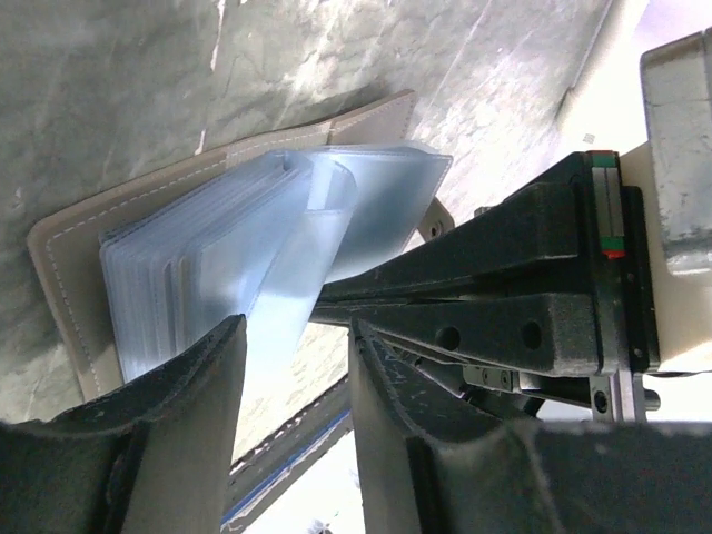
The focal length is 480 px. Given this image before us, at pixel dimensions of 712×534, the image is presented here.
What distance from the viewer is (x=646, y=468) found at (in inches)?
1.32

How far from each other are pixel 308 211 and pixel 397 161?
0.049 metres

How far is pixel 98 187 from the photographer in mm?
112

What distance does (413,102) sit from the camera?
224 mm

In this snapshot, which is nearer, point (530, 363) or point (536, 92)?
point (530, 363)

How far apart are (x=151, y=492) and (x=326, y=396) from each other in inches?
12.69

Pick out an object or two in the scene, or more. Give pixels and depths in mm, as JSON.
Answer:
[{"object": "pale blue sleeve", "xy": [290, 289], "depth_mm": 161}]

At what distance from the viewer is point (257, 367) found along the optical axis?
0.174m

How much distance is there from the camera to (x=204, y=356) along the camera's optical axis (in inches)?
4.09

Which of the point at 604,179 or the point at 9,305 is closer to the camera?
the point at 9,305

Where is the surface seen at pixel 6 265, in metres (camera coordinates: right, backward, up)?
(-0.080, -0.102, 0.000)

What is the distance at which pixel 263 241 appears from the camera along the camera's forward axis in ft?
0.456

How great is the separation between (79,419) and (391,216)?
0.489 feet

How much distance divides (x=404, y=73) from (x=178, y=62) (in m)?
0.117

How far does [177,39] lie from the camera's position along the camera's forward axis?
0.109m

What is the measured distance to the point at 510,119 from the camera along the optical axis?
0.377 metres

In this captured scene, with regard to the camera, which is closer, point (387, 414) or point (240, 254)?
point (387, 414)

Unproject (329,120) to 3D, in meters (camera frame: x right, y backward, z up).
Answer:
(-0.010, -0.176, 0.053)
